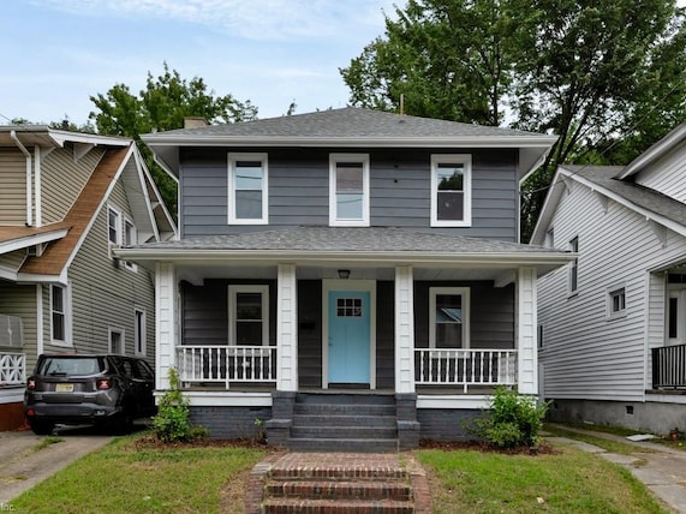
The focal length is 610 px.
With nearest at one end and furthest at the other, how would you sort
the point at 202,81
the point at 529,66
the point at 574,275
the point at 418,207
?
the point at 418,207, the point at 574,275, the point at 529,66, the point at 202,81

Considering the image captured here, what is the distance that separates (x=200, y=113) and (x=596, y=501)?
26472 millimetres

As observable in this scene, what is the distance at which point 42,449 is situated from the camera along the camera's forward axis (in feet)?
31.0

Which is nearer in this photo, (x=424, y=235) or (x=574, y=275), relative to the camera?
(x=424, y=235)

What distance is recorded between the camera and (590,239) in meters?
15.5

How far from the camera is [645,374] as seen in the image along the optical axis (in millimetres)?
12288

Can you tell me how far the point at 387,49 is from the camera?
27355 mm

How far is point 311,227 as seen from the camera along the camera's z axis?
40.8 ft

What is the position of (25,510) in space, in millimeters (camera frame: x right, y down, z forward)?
(-3374, 2704, 6544)

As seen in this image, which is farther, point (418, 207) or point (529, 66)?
point (529, 66)

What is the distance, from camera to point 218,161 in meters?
12.6

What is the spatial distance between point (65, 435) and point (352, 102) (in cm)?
2180

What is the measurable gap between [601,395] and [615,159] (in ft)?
49.5

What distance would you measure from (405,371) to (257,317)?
12.5ft

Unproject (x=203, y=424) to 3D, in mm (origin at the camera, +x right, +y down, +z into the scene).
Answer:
(-2299, 2766, 10089)

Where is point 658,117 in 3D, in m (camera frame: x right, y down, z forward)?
(12.50, -5.54, 23.81)

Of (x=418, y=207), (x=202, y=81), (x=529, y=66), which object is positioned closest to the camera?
(x=418, y=207)

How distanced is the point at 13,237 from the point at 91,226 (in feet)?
12.1

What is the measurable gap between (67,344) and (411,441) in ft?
28.5

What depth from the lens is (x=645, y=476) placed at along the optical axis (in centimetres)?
800

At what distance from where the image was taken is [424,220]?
12.5 m

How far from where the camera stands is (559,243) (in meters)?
17.9

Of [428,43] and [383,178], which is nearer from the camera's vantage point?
[383,178]
